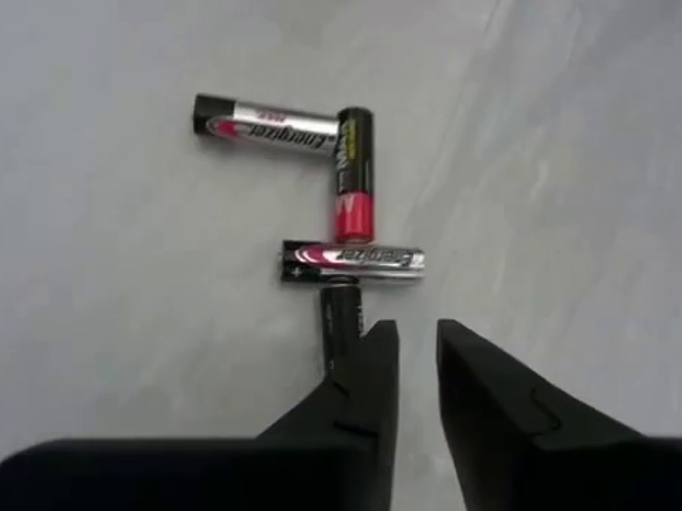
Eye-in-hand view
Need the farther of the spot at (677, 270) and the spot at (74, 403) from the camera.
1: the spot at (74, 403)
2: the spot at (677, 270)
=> 2
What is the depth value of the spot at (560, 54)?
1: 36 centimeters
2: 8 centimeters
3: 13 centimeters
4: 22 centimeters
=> 4
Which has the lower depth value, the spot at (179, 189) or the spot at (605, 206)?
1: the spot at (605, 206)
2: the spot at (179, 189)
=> 2
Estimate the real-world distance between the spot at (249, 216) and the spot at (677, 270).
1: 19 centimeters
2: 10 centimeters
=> 1
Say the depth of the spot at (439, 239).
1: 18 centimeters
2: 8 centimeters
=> 1
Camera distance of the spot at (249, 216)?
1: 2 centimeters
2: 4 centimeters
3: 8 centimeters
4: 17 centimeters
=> 4
